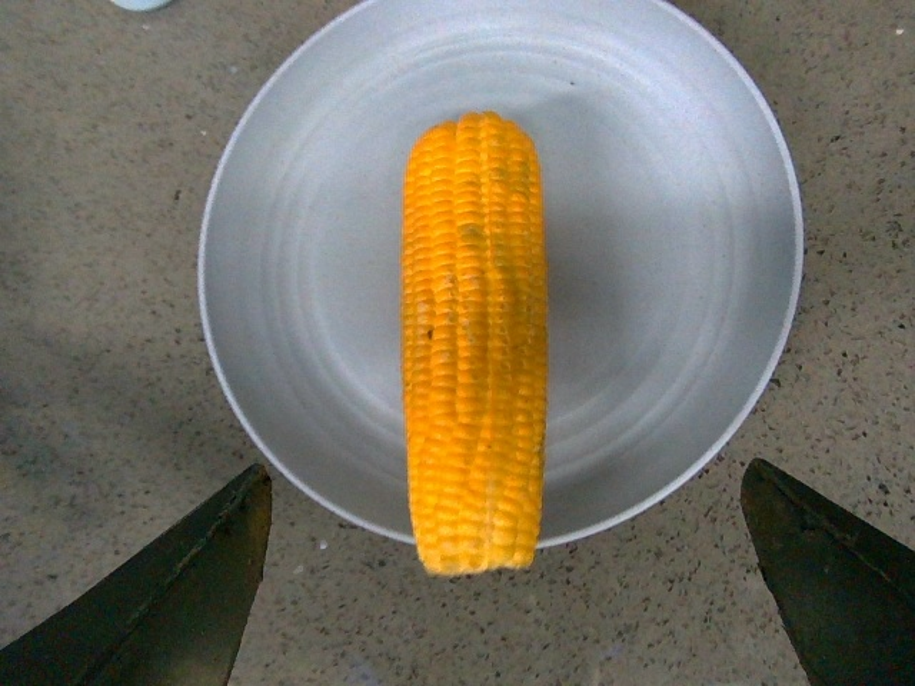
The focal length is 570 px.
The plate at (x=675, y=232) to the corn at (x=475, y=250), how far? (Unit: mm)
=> 86 millimeters
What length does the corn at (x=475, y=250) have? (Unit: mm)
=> 150 millimeters
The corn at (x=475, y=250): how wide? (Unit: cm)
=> 4.7 centimeters
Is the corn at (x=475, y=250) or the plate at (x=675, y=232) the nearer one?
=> the corn
